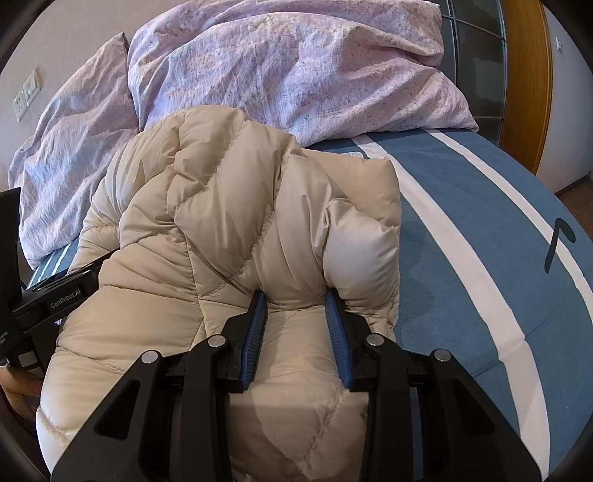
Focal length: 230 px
How far from the camera would you say the point at 424,93 is in centimeters?
Answer: 25.1
How far from the camera would you say the point at 307,71 is in centimeters?
Answer: 22.8
How far from the camera would you say the point at 366,306 is in centimeters?
Answer: 10.1
How far from the camera would you say the point at 413,294 is in centimeters?
Answer: 13.0
